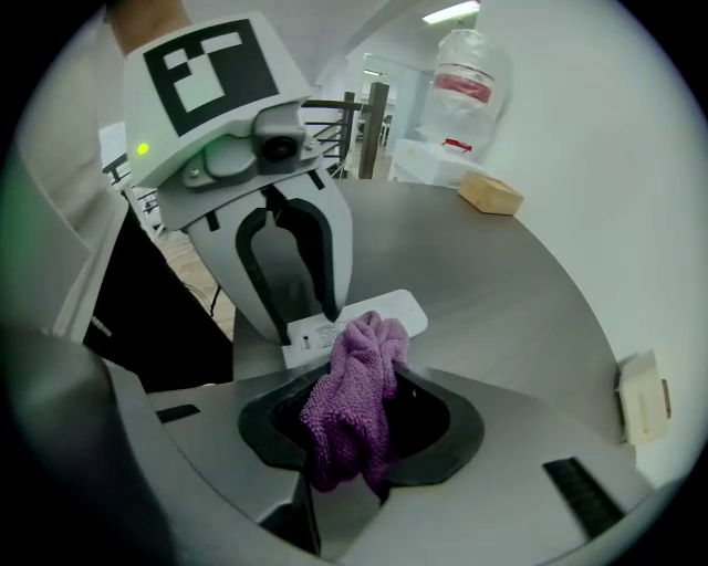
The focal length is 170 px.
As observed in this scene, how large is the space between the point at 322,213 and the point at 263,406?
0.11 metres

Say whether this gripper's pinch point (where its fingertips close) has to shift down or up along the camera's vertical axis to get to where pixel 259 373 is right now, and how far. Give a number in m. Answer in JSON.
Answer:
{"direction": "down", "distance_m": 0.026}

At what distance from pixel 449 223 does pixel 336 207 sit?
0.30 metres

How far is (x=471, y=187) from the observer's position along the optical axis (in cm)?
39.8

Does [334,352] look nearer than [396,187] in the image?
Yes

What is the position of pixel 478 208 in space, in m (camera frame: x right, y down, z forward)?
(0.338, -0.209, 0.398)

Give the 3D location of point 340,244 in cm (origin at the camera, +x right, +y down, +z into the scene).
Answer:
(-1.5, -2.6, 11.5)

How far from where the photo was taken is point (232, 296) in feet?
0.27

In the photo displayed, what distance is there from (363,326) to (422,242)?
196mm

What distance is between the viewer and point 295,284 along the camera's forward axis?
17.9 cm

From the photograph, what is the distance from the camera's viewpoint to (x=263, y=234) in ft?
0.74

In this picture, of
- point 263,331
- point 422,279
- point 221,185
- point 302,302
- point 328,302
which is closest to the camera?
point 221,185

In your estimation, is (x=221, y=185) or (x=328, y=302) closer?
(x=221, y=185)

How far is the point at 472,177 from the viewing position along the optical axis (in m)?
0.39

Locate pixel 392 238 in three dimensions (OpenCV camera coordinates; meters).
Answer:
(0.048, -0.067, 0.253)

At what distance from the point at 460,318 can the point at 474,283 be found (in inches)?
2.89

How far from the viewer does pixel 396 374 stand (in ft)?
0.28

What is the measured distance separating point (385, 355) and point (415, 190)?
1.442ft

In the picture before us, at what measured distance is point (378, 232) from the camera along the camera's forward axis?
25.7 centimetres

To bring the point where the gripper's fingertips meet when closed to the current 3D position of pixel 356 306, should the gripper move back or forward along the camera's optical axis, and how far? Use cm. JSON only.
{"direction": "forward", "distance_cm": 4.4}

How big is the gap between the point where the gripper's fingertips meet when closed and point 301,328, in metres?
0.05

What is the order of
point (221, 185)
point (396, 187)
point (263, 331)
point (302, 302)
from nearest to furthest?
point (221, 185), point (263, 331), point (302, 302), point (396, 187)

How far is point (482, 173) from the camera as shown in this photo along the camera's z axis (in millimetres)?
475

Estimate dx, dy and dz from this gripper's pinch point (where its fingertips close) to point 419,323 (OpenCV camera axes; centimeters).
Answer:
(6.2, -1.3, 4.3)

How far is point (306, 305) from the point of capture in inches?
6.49

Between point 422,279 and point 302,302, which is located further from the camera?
point 422,279

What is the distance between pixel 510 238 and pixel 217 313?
1.41m
